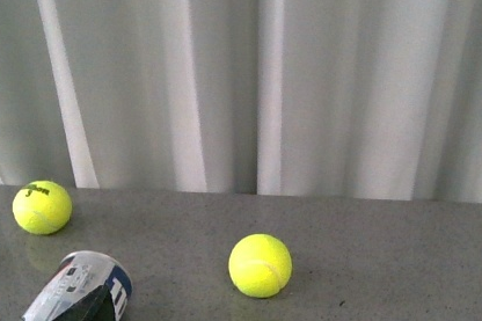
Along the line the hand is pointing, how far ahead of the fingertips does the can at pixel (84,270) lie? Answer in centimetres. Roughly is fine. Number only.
26
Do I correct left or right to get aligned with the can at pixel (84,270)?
left
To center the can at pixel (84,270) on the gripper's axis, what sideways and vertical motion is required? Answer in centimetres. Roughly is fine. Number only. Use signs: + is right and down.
-17, 20
